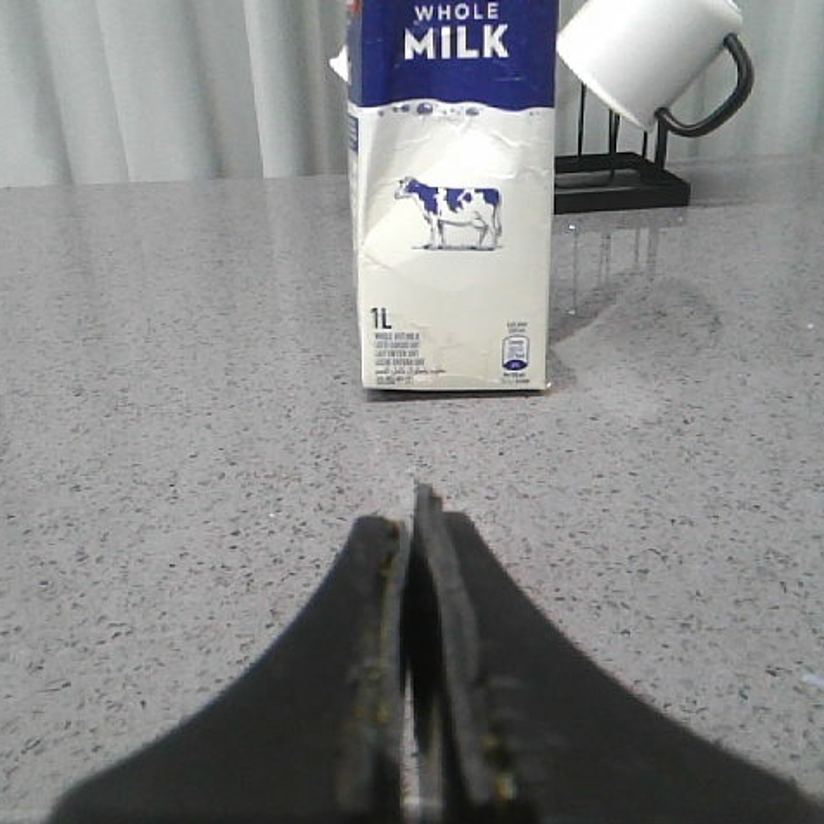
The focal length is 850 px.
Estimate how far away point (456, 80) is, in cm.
29.2
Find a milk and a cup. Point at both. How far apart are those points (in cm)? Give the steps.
Milk: pixel (452, 78), depth ≈ 29.2 cm
Cup: pixel (637, 52), depth ≈ 52.3 cm
Gap in the image plane ≈ 15.8 cm
Depth gap = 52.3 - 29.2 = 23.1 cm
Straight-line distance = √(gap in the image plane² + depth gap²) = √(15.8² + 23.1²) = 28.0 cm
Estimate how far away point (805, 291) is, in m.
0.432
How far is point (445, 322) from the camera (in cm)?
32.5
